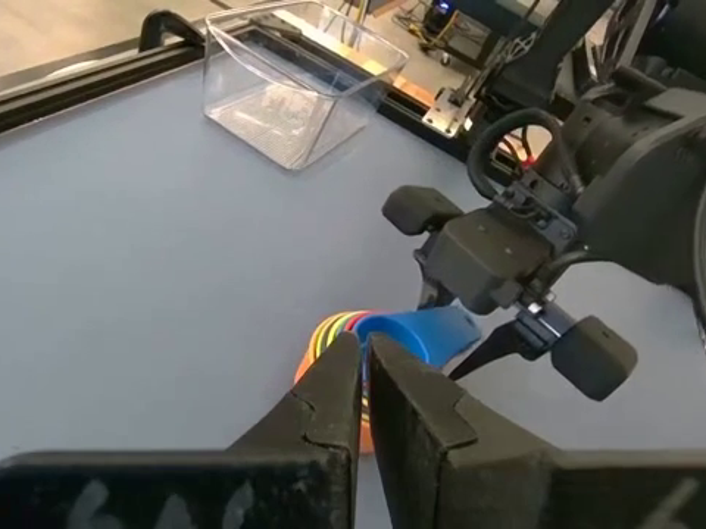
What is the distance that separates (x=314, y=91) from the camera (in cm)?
43.4

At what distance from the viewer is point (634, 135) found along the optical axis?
0.718 ft

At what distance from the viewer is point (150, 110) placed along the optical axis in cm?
47.0

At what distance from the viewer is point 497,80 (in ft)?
2.020

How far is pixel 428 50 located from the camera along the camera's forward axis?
3.578 m

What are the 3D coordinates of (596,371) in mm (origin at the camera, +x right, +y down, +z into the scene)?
(126, 56, 256)

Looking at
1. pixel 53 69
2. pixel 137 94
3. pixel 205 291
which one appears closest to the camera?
pixel 205 291

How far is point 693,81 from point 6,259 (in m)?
0.402

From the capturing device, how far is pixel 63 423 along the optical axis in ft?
0.826

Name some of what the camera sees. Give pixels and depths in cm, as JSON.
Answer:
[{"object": "basket", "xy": [286, 90], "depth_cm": 44.3}]

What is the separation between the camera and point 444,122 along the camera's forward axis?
694 millimetres

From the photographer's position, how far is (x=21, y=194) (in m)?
0.339

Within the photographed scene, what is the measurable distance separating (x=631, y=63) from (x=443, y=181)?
1.237ft

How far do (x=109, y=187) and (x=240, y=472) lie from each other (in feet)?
1.328

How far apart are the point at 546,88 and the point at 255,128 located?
360 mm

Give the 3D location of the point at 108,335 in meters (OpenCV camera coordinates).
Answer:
(-0.159, 0.046, 0.296)

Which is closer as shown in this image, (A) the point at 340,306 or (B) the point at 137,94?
(A) the point at 340,306

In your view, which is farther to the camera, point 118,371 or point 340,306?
point 340,306
